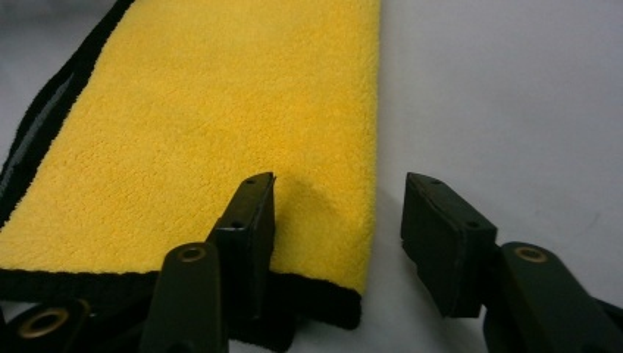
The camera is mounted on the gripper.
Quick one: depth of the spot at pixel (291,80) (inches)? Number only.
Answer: 4.7
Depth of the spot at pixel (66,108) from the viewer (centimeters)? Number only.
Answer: 14.1
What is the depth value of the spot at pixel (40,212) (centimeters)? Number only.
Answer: 10.5
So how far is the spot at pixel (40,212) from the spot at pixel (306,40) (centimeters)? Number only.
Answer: 11.3
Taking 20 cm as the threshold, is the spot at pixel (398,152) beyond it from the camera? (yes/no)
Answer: No
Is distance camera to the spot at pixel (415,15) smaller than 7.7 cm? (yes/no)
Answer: No
